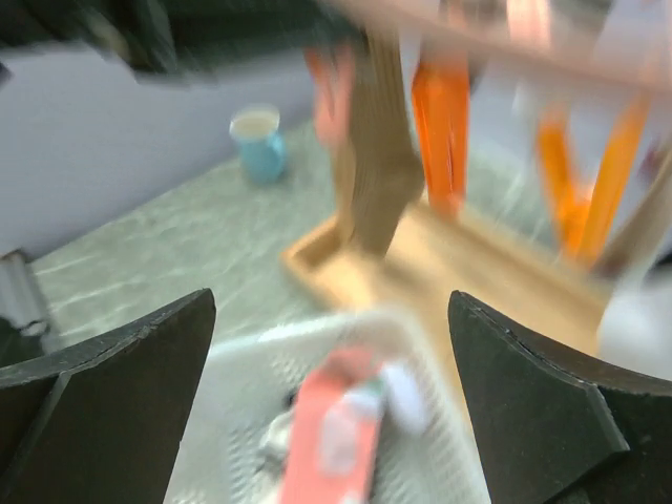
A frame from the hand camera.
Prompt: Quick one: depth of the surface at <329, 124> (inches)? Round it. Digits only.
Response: 8

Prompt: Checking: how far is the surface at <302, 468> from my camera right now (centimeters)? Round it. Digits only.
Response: 39

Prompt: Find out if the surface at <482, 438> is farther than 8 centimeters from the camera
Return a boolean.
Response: True

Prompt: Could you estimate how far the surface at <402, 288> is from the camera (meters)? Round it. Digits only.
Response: 0.56

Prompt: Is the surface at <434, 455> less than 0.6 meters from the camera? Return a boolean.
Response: True

